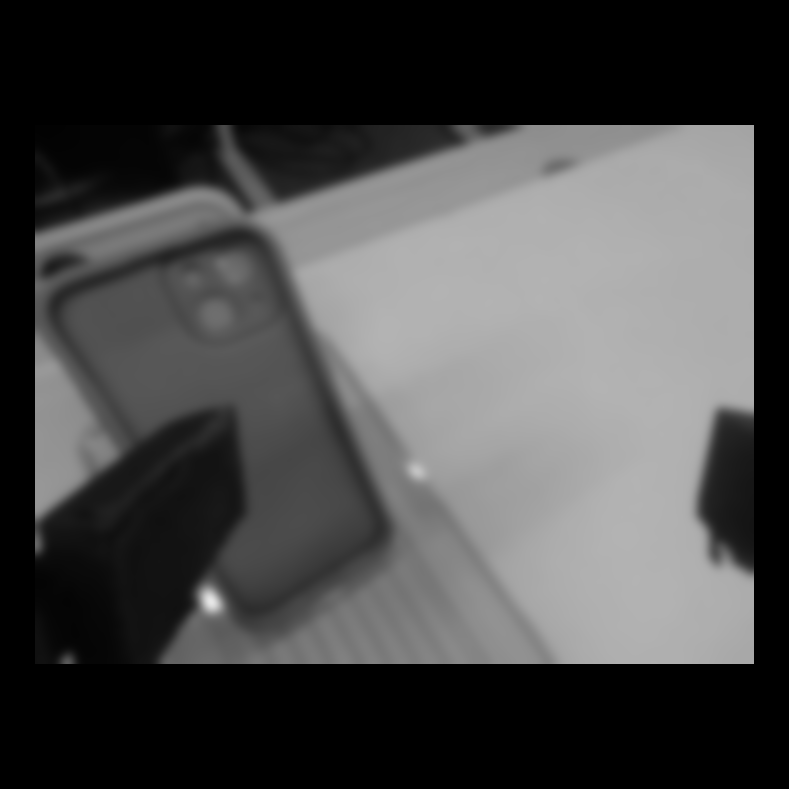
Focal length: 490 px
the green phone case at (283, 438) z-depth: 19.8 centimetres.
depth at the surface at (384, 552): 22.6 centimetres.
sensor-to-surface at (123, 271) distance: 16.4 centimetres.
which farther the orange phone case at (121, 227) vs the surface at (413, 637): The surface at (413, 637).
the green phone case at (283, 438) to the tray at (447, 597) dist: 10.5 centimetres.
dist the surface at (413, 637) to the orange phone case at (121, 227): 19.8 centimetres.
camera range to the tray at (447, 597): 22.2 centimetres.
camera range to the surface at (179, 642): 21.3 centimetres.
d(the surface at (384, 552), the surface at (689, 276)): 28.9 centimetres.
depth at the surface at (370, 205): 40.6 centimetres.
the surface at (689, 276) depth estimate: 33.4 centimetres.
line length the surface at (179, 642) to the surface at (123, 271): 15.4 centimetres.
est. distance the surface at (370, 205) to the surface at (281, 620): 32.2 centimetres.
